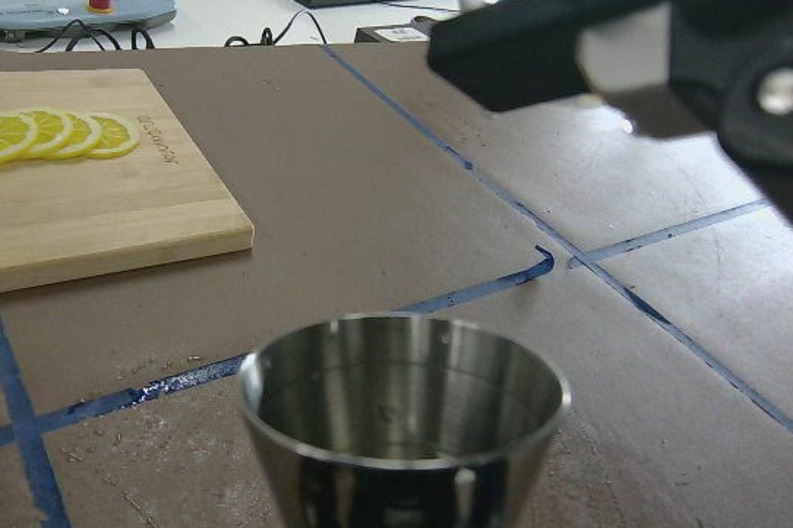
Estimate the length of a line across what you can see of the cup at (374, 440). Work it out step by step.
True size ≈ 4.5 cm
Endpoints: (250, 440), (552, 440)
Size in the image = 552 − 250 = 302 px
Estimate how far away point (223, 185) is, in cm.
46.8
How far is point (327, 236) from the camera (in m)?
0.472
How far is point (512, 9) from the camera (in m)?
0.143
